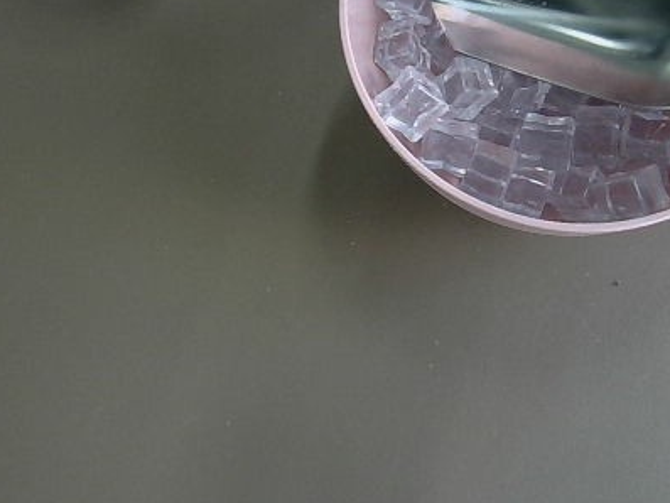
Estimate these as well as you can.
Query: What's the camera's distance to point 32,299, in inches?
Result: Looks like 16.4 in.
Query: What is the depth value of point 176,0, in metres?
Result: Looks like 0.447 m.
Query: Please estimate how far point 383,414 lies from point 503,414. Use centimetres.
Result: ~5.9 cm
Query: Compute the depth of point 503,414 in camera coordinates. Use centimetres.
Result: Somewhere near 37.9 cm.
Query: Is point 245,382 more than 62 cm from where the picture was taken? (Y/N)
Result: N
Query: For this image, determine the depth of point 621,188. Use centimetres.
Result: It's roughly 33.3 cm from the lens.
